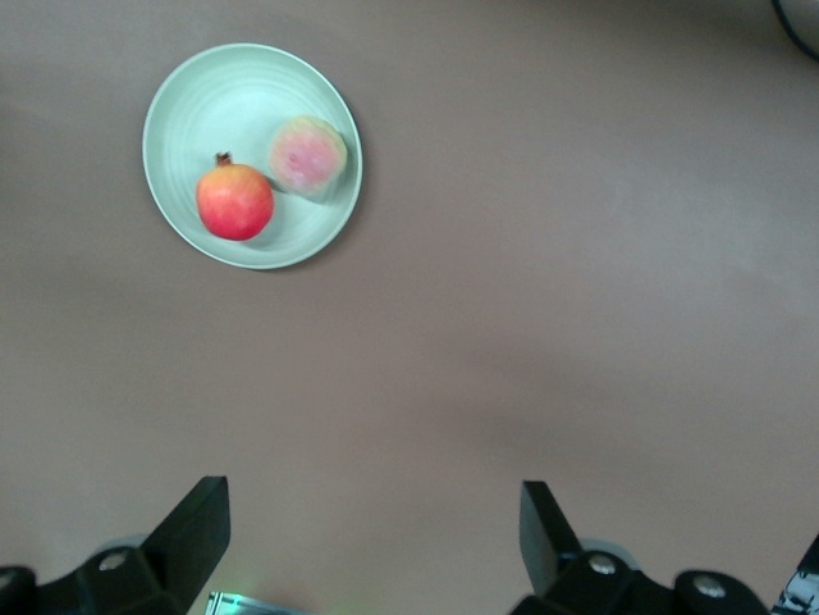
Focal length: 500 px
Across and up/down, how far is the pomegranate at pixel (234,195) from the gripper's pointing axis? 0.142 meters to the left, 0.127 meters up
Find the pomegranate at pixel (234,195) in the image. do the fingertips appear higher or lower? lower
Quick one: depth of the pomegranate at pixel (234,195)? 0.431 meters
